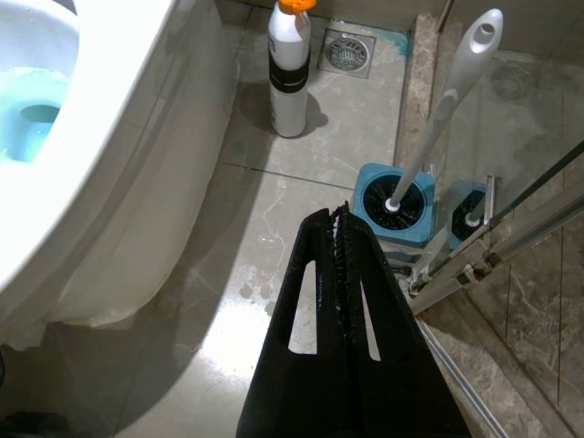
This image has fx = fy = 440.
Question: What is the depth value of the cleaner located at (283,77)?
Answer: Seen from the camera, the cleaner located at (283,77) lies at a depth of 62.6 cm.

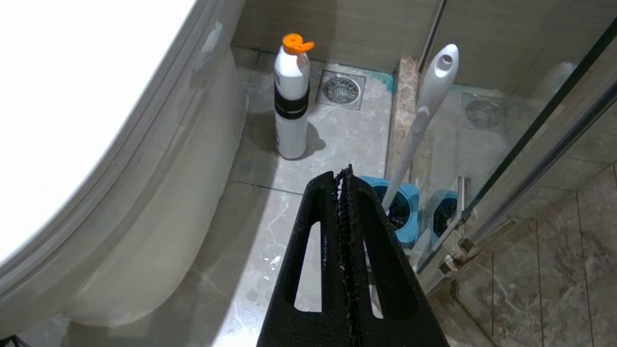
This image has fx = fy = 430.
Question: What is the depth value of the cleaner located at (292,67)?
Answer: Seen from the camera, the cleaner located at (292,67) lies at a depth of 64.7 cm.

